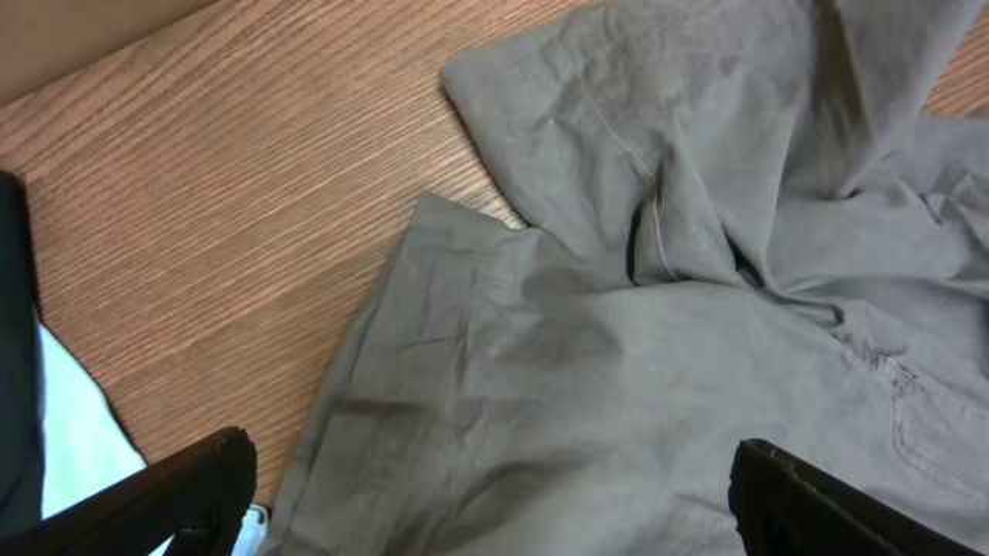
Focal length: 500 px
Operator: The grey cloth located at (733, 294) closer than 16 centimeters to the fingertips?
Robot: No
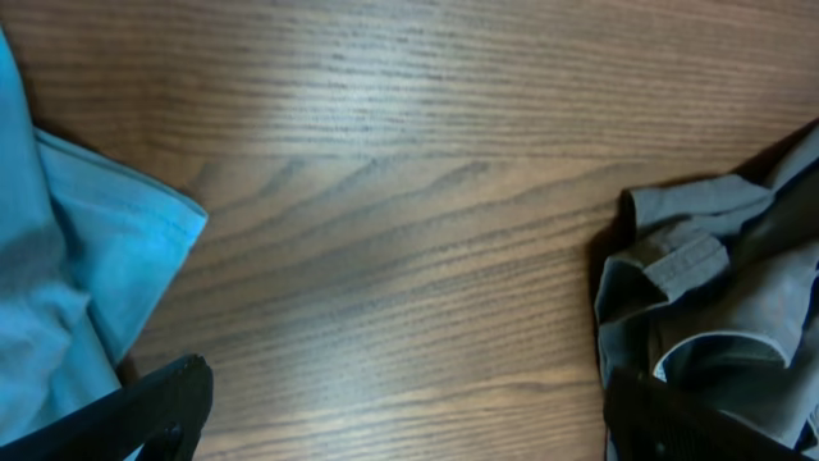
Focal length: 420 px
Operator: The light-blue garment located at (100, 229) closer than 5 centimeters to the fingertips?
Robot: No
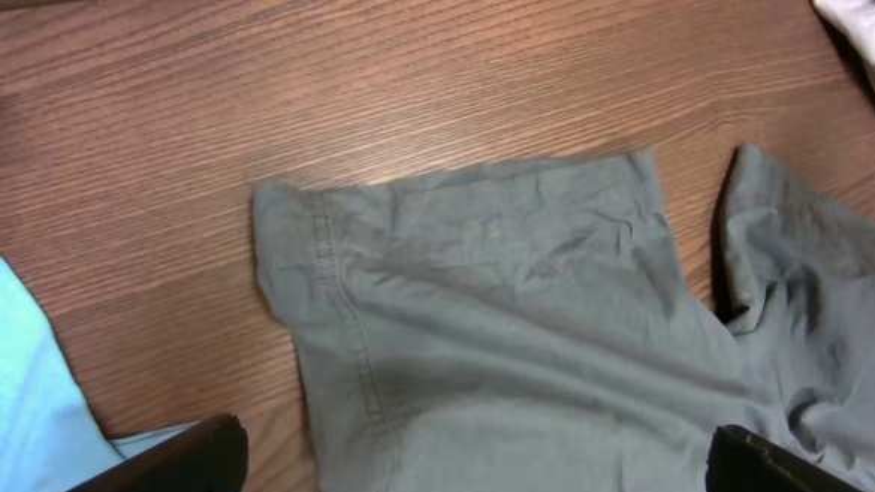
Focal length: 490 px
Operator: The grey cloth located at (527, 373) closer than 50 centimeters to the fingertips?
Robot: Yes
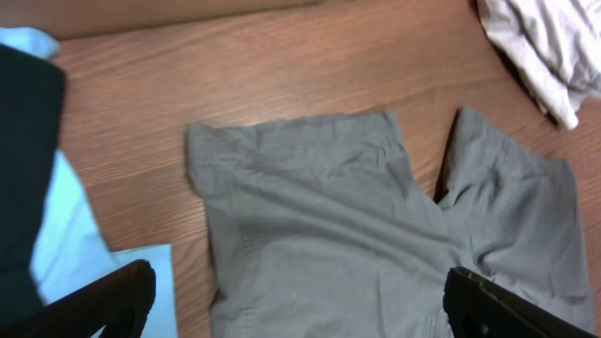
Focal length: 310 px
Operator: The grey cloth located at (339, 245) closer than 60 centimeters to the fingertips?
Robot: Yes
